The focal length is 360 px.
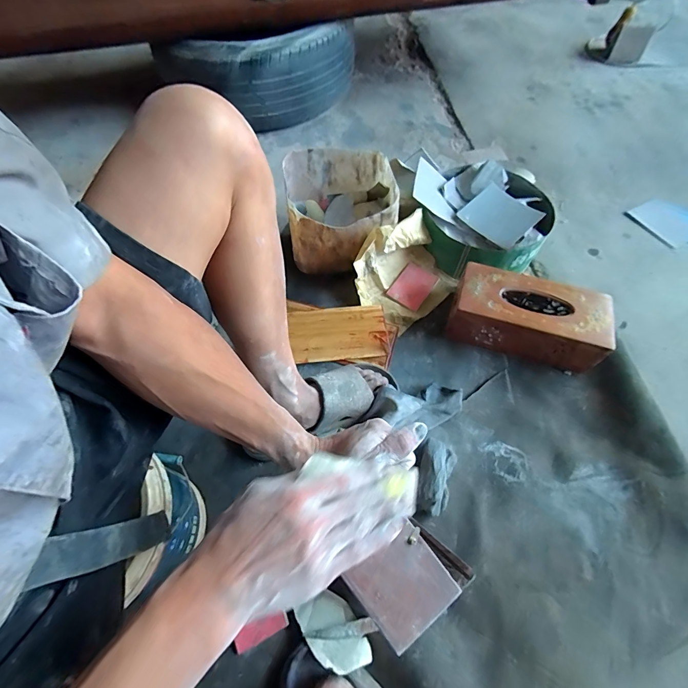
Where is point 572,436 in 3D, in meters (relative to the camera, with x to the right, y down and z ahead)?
(0.387, 0.157, 0.617)

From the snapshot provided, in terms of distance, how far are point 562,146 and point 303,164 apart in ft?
2.48

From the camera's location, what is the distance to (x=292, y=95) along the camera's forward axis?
99.7 centimetres

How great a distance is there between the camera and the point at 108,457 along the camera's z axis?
0.32 meters

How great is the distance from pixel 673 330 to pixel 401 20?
4.857 ft

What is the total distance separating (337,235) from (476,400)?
394 millimetres

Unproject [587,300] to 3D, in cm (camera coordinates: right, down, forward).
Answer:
(42.8, -7.6, 64.2)

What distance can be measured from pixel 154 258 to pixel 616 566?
712mm

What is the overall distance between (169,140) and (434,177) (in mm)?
631

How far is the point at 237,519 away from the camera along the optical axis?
0.27 m

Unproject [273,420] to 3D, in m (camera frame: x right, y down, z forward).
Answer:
(-0.067, 0.072, 0.344)

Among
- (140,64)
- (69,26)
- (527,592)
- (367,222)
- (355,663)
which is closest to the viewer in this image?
(355,663)

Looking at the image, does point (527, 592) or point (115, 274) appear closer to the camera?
point (115, 274)

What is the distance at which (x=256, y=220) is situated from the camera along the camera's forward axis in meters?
0.41

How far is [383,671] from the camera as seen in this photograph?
0.47m

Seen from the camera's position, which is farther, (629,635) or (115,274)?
(629,635)

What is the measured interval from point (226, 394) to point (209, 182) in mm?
199

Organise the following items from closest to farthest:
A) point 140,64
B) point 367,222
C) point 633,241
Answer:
point 367,222 → point 633,241 → point 140,64

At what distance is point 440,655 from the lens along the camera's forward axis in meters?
0.47

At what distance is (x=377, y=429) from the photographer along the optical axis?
0.36m

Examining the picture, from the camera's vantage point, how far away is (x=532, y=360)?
0.69 metres

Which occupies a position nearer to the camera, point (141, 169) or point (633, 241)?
point (141, 169)

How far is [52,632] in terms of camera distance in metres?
0.27
